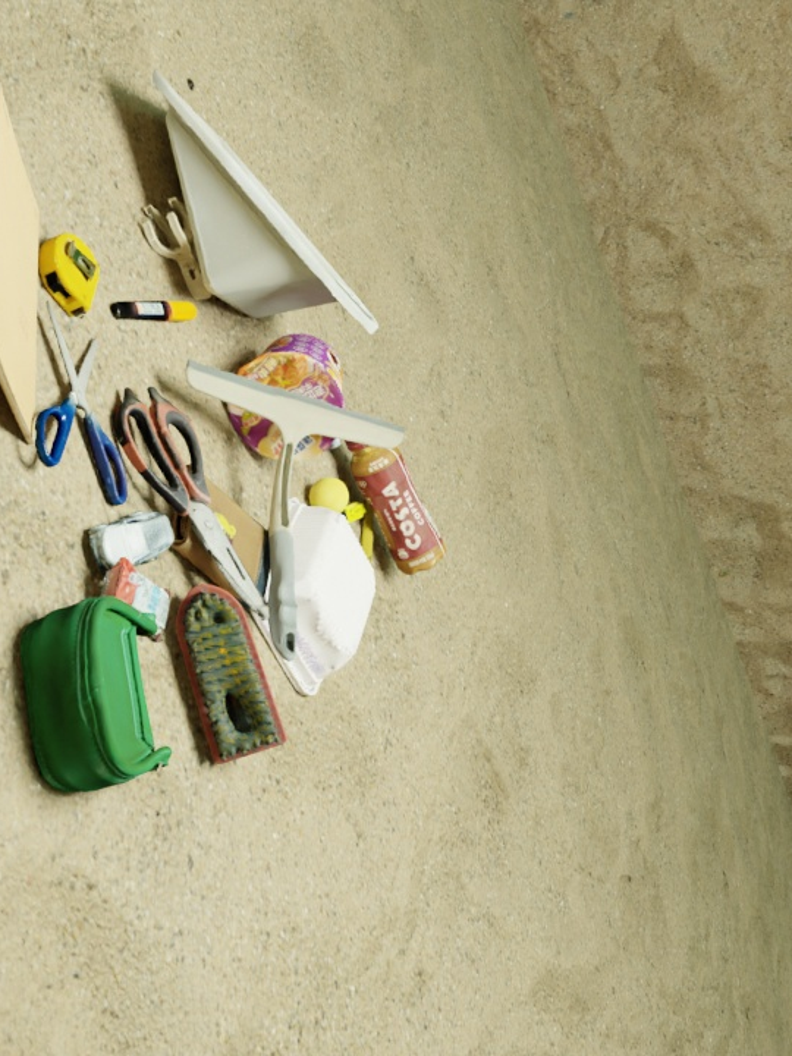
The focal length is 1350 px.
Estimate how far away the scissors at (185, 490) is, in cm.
113.4
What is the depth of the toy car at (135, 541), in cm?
105.5
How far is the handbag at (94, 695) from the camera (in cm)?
94.9
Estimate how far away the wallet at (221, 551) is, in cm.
118.1
